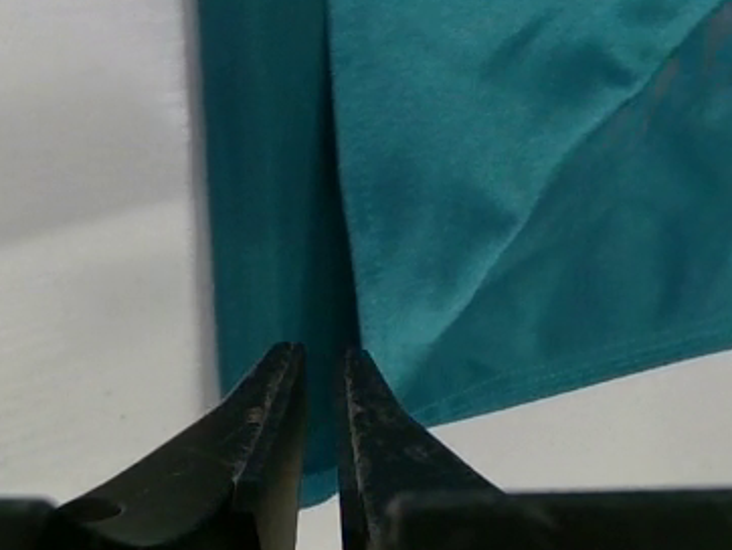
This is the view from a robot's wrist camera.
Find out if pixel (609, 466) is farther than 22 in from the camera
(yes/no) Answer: No
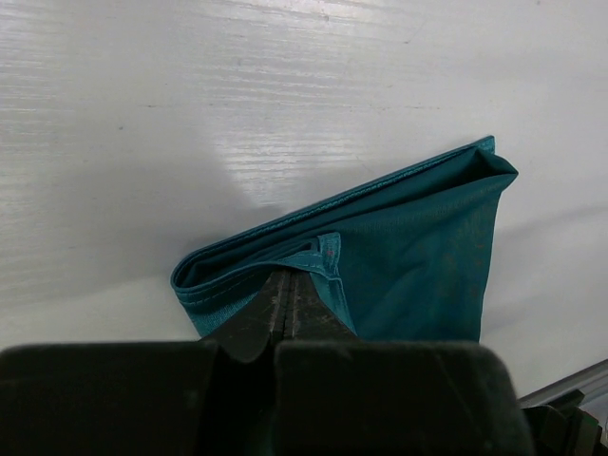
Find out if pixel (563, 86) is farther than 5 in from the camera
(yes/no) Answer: Yes
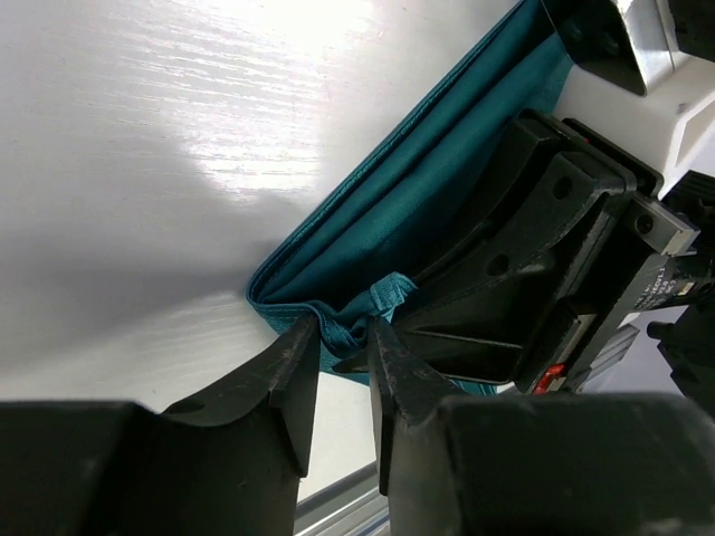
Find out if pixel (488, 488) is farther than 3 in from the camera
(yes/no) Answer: No
